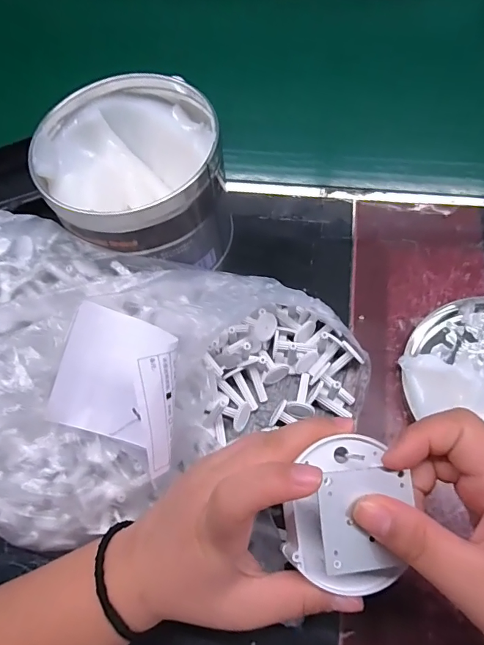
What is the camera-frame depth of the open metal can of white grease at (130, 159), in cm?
32.2
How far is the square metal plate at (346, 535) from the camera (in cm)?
18.7
